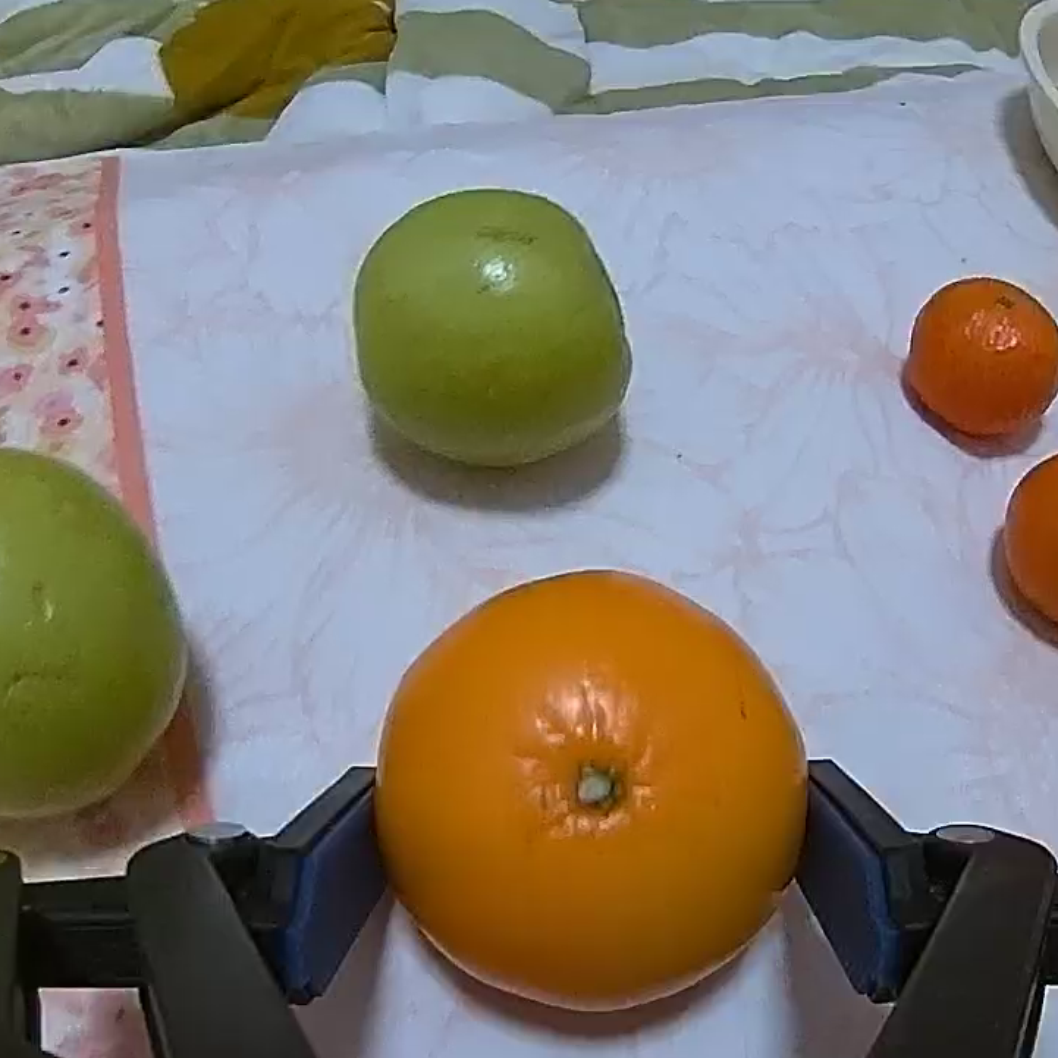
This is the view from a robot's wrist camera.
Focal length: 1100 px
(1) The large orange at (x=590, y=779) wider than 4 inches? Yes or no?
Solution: no
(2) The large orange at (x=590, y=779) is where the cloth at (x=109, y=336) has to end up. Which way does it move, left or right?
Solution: right
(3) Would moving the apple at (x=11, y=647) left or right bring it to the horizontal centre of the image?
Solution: right
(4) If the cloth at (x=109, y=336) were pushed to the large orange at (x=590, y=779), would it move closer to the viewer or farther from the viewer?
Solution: closer
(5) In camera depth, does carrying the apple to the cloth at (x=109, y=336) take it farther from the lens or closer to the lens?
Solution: farther
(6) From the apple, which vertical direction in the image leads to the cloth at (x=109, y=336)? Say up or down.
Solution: up
